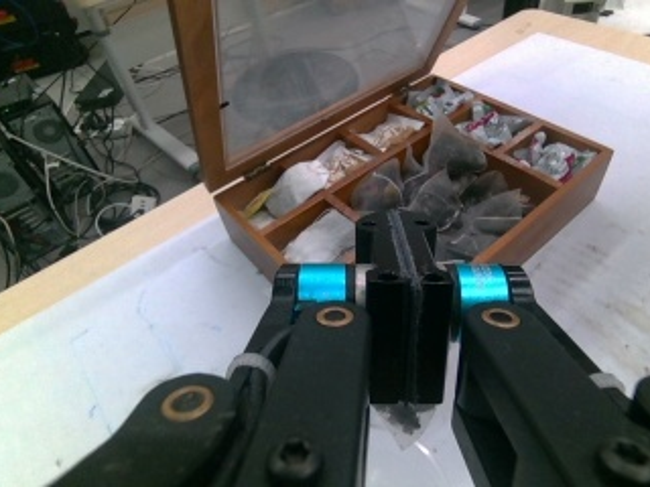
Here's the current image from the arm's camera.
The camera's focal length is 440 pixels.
How far into the scene is the surface at column 352, row 222, counting from the camera?
32 cm.
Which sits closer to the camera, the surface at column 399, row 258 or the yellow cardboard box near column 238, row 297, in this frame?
Yellow cardboard box not found.
The box near column 533, row 218 closer than the surface at column 386, row 297?
Nope.
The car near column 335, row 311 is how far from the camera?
Not visible.
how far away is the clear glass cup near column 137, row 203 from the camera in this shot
Not in frame.
